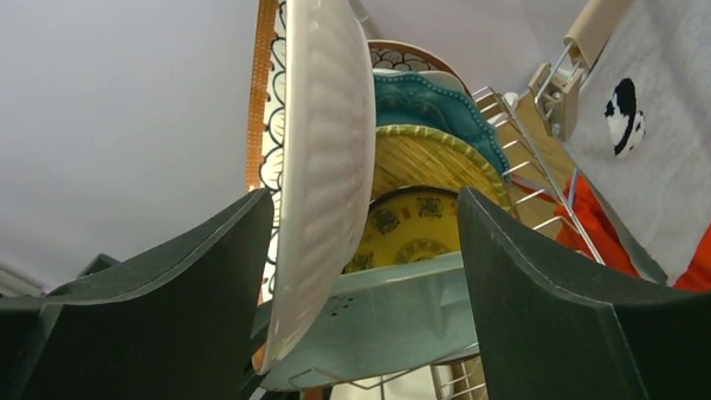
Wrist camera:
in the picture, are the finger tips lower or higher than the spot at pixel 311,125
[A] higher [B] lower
B
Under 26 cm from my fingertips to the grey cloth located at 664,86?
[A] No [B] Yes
A
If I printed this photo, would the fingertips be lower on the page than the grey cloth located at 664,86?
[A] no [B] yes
B
